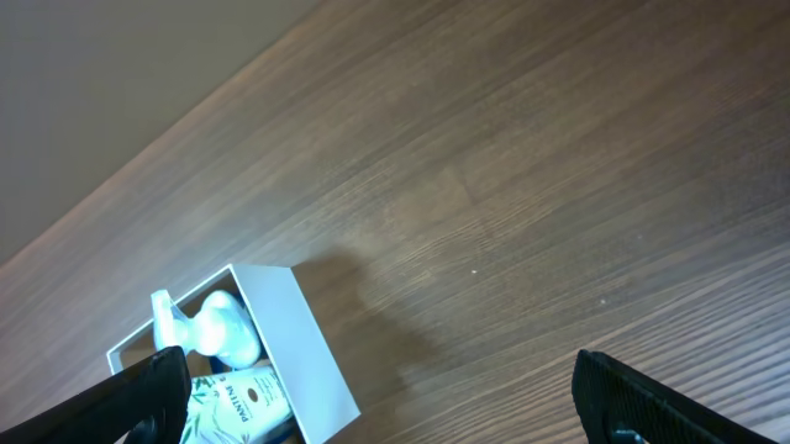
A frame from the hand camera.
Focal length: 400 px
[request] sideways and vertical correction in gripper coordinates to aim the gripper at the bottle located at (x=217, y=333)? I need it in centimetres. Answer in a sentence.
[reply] In the tool frame, pointing the fingers straight at the bottle located at (x=217, y=333) calls for a shift of 15.5 centimetres left and 16.6 centimetres down.
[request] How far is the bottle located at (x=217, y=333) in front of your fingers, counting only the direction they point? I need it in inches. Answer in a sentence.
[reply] The bottle located at (x=217, y=333) lies ahead of the gripper tips, along the gripper axis, by 8.1 inches.
